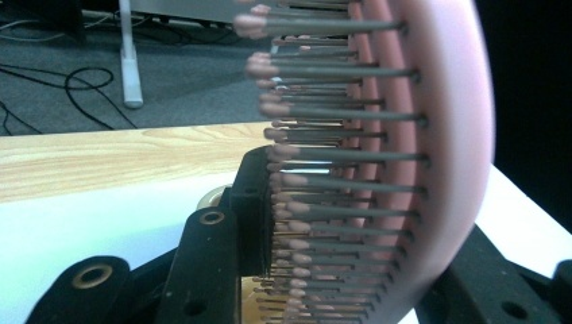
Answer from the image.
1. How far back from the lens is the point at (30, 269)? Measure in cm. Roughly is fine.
Close to 19 cm.
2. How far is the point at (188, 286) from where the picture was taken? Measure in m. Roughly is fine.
It's roughly 0.05 m from the lens.
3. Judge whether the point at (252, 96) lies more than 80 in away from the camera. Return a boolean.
false
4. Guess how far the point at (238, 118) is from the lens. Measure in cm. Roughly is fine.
It's roughly 135 cm from the lens.
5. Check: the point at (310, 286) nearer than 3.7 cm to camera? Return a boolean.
false
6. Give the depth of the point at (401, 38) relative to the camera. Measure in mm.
Somewhere near 47 mm.
